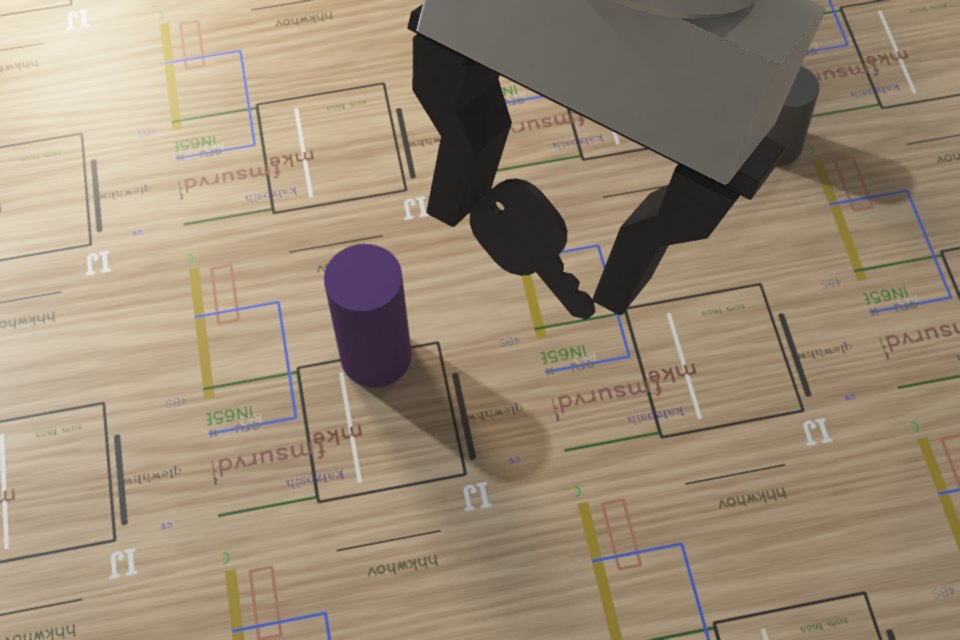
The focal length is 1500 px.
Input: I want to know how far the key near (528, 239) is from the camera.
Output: Roughly 417 mm from the viewpoint.
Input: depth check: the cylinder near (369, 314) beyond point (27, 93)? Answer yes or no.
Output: no
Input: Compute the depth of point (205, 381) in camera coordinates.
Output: Close to 768 mm.
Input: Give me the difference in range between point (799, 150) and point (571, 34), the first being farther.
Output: Something like 464 mm.
